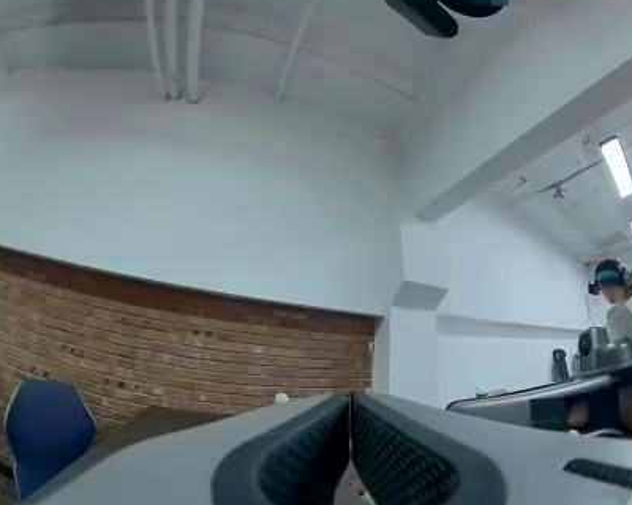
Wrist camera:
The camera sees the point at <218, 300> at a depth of 67.3 in.
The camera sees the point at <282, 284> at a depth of 68.8 in.
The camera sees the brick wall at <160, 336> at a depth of 58.9 in.
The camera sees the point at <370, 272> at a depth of 78.6 in.
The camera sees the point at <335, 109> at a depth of 97.9 in.
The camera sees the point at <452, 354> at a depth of 84.8 in.
